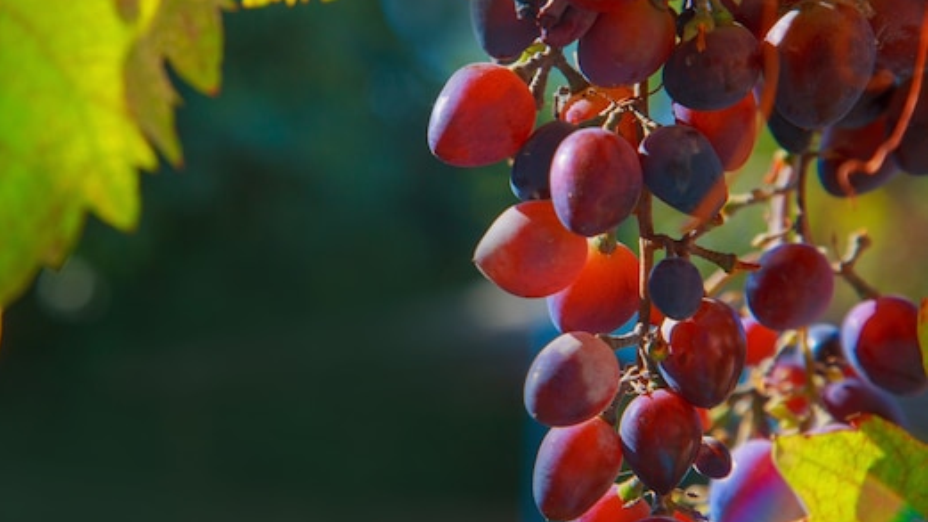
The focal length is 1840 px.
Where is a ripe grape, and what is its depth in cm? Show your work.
Position in the image: (818, 63)
Edges: (798, 125), (838, 4)
Apparent size = sqrt((838 - 798)^2 + (125 - 4)^2) = 127 px
True size ≈ 2.2 cm
Depth = focal length * true size / apparent size = 1840 * 2.2 / 127 = 31.9 cm
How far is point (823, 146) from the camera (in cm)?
38.1
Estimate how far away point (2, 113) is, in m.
0.299
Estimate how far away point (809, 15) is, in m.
0.318
